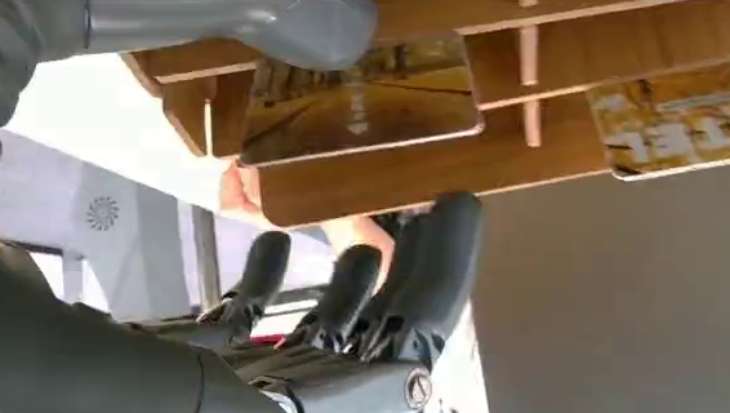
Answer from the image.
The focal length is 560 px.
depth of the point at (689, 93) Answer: about 14.9 cm
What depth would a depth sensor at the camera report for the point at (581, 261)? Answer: about 29.4 cm
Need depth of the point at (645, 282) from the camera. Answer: about 28.2 cm
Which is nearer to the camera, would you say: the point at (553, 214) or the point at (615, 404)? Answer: the point at (615, 404)
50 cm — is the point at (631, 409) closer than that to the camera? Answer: yes
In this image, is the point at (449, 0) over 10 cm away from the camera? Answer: yes
